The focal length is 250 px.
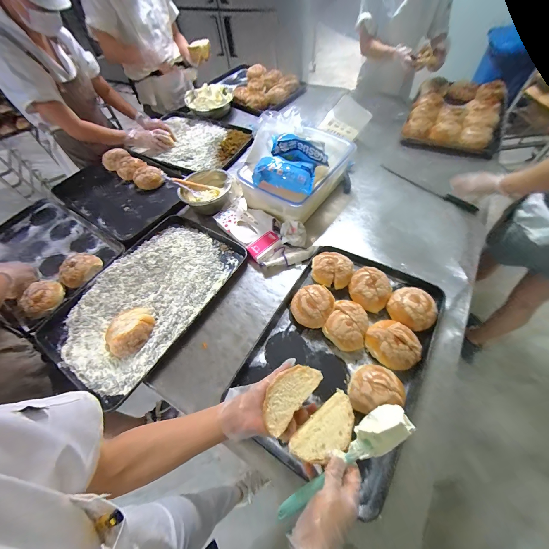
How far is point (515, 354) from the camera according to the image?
1274 mm

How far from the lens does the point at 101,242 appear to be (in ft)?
3.03

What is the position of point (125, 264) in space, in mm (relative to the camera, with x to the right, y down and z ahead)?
(-505, -34, 844)

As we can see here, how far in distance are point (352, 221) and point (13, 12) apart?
1.27m

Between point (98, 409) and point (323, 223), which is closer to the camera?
point (98, 409)

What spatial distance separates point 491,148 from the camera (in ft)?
3.34

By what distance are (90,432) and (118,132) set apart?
3.852 feet

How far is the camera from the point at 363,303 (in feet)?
2.36

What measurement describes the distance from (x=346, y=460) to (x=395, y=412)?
0.10m

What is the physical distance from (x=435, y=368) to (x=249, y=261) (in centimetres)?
59.3

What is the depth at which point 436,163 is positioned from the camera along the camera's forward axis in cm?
100.6

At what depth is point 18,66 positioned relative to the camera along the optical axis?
79.2cm

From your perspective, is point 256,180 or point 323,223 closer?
point 256,180

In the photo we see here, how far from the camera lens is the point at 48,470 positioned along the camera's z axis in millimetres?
235

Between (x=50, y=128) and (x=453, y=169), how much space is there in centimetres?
159.8

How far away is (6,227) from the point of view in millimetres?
1015

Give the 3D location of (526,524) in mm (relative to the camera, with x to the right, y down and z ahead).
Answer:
(945, 939, 937)

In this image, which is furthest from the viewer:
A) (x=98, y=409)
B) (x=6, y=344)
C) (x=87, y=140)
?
(x=87, y=140)

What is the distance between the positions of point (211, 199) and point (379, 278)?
2.170 feet

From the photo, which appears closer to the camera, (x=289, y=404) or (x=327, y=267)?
(x=289, y=404)

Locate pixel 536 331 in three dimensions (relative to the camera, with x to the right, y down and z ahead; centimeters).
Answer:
(150.1, 32.8, 142.9)

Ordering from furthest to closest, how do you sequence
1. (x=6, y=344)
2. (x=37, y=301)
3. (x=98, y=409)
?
1. (x=37, y=301)
2. (x=6, y=344)
3. (x=98, y=409)

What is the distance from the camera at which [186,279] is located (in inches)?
31.68
